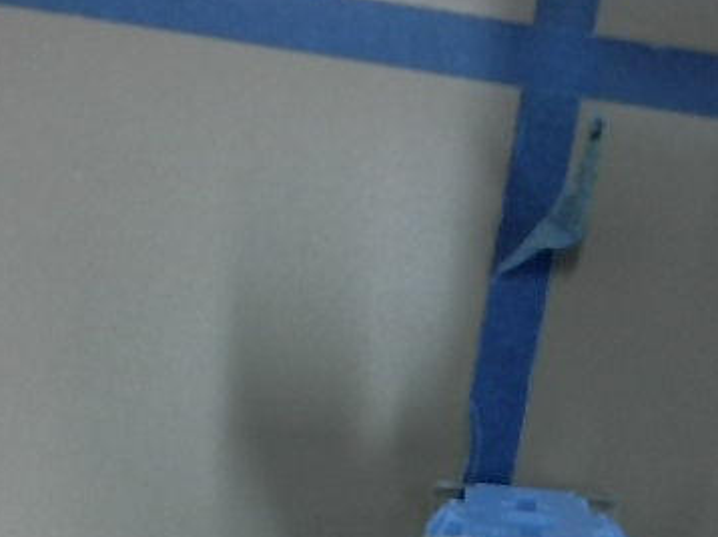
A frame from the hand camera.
Which is the more faraway one, the surface at (9, 407) or the surface at (564, 17)?
The surface at (9, 407)
i need the depth for the surface at (61, 141)
[cm]
16.8 centimeters
depth of the surface at (400, 417)
[cm]
16.3 centimeters
Give me the range from the camera to the surface at (400, 349). [cm]
16.2 centimeters
